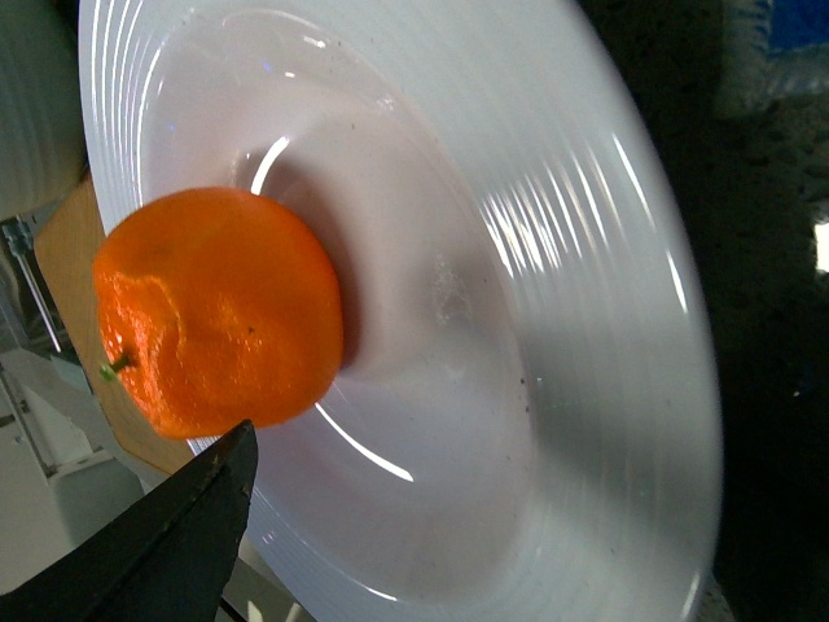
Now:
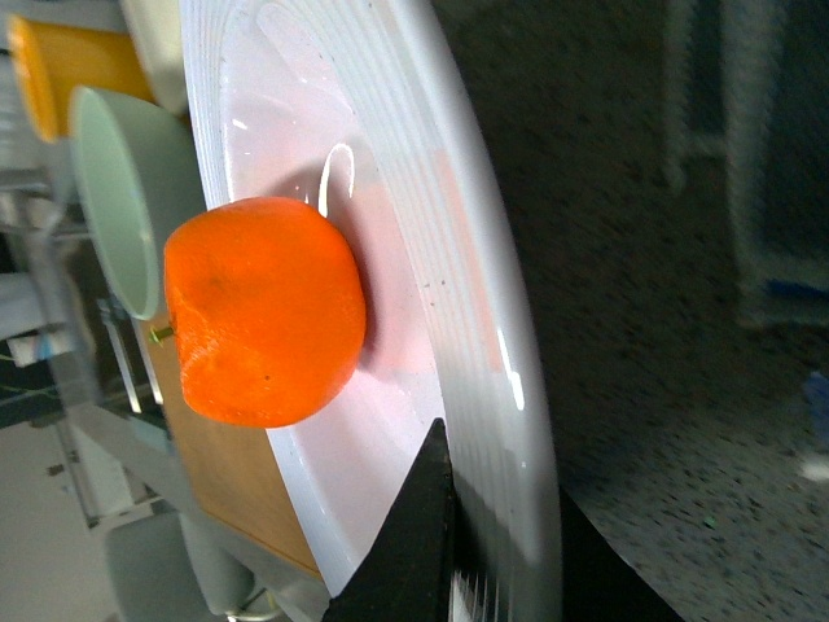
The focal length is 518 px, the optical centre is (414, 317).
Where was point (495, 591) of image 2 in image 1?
on the gripper
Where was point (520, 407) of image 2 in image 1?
moved
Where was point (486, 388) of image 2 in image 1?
moved
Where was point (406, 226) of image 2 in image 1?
moved
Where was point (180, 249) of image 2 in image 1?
moved
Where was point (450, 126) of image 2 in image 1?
moved
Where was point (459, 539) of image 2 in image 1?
on the gripper
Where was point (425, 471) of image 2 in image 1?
on the gripper
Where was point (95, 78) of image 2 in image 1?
out of view
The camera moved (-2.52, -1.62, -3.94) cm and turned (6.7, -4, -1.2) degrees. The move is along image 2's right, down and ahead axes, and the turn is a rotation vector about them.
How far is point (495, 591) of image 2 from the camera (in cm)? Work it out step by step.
Match in image 1: it moves with the camera, so can't triangulate
Depth ≈ 7.1 cm
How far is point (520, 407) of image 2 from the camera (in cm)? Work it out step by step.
Match in image 1: it moved, so can't triangulate
Depth ≈ 5.9 cm
